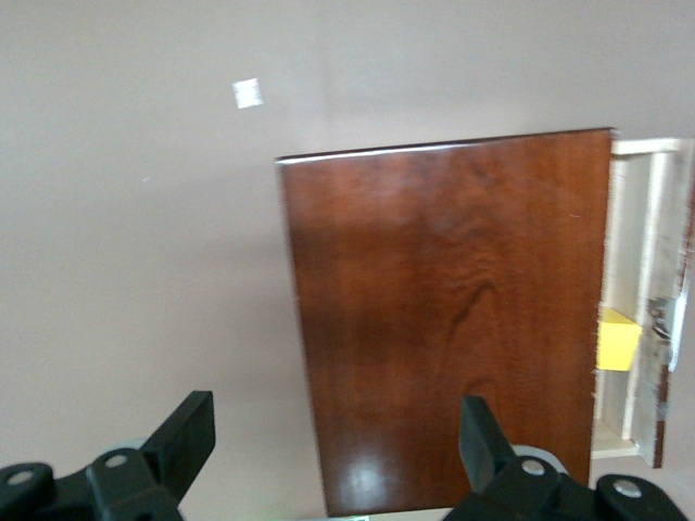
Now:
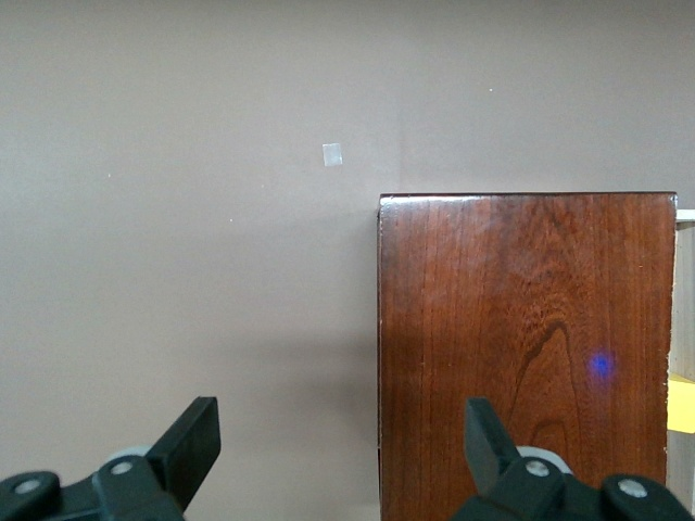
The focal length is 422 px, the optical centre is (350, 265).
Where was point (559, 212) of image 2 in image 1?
[483, 161]
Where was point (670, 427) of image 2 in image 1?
[601, 369]
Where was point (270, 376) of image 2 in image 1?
[217, 337]
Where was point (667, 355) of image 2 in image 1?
[599, 305]
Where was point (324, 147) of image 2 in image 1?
[236, 85]
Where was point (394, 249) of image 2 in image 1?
[302, 219]
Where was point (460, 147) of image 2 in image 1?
[393, 72]
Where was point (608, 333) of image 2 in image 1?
[539, 289]
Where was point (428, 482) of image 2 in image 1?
[363, 446]
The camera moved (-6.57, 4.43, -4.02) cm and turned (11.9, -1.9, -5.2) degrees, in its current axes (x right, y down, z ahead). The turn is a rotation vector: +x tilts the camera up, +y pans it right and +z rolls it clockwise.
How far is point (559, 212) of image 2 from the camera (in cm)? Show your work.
In image 1: (483, 161)
Lens distortion: small
With the camera's turn undone = (483, 161) rotated by (-11.9, 1.9, 5.2) degrees = (500, 263)
Disparity in x = 500 − 559 = -59 px
Pixels from centre = 500 − 350 = 150 px
Depth = (focal length × move right − pixels from centre × move ahead) ÷ disparity = (422 × (-6.57) − 150 × (-4.02)) ÷ (-59) = (-2772.54 − (-603)) ÷ (-59) = -2169.54 ÷ (-59) = 36.8 cm
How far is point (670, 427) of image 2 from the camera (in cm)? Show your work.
In image 1: (601, 369)
Lens distortion: small
With the camera's turn undone = (601, 369) rotated by (-11.9, 1.9, 5.2) degrees = (627, 498)
Disparity in y = 498 − 427 = 71 px
Pixels from centre = 498 − 265 = 233 px
Depth = (focal length × move down − pixels from centre × move ahead) ÷ disparity = (422 × 4.43 − 233 × (-4.02)) ÷ 71 = (1869.46 − (-936.66)) ÷ 71 = 2806.12 ÷ 71 = 39.5 cm
